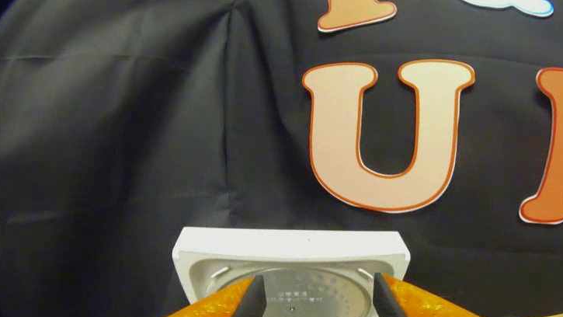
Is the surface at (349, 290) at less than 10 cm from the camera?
no

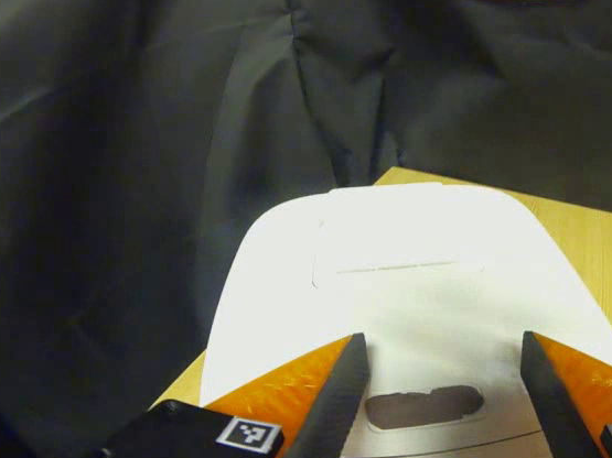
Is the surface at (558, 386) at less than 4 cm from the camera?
no

